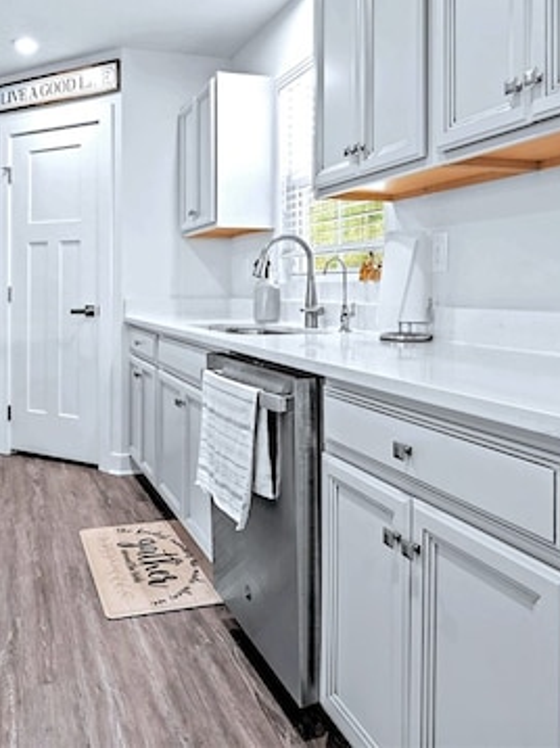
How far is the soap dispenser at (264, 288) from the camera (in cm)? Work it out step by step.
Opposite edges: (266, 259), (266, 324)
Real size ≈ 29.1 cm
Apparent size = 324 - 259 = 65 px
Focal length ≈ 690 px
Distance = focal length × real size / apparent size = 690 × 29.1 / 65 = 308.9 cm
